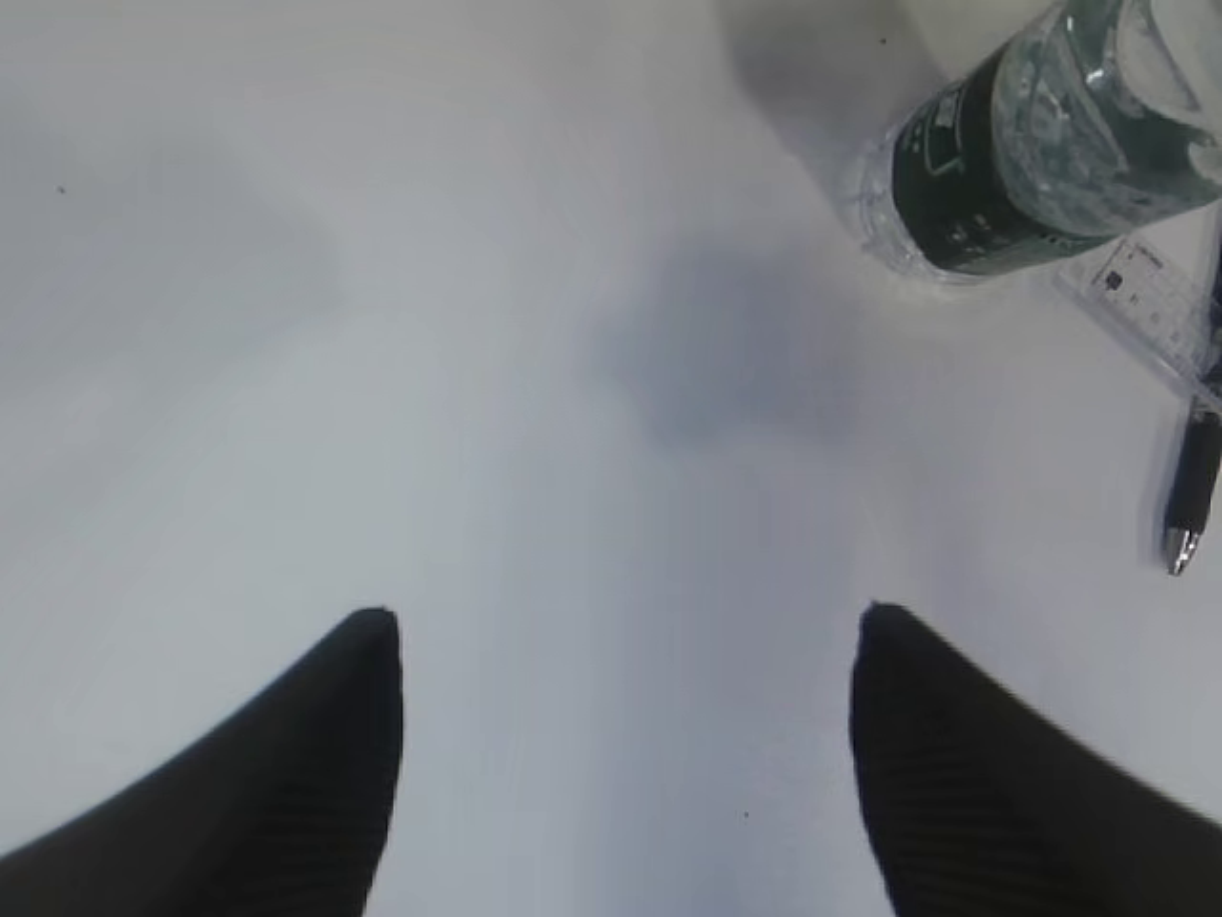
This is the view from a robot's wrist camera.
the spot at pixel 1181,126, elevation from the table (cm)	13
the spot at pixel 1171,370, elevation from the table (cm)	0
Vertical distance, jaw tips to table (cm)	18
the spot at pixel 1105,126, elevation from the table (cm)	11
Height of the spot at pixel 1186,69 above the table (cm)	13
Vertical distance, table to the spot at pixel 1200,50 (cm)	13
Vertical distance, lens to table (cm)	30
